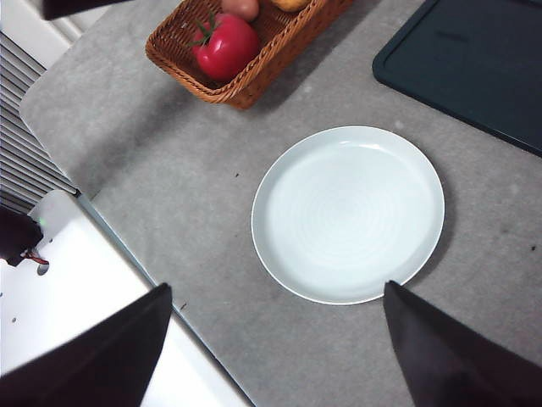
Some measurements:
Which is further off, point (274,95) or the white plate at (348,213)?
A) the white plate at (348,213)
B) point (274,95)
B
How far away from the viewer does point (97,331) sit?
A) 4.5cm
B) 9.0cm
B
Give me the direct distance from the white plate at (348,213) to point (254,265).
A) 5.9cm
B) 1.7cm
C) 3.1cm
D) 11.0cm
D
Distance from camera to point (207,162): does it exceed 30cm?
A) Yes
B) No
A
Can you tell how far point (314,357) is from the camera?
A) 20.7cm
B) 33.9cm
B
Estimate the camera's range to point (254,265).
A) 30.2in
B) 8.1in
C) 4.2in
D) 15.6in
D
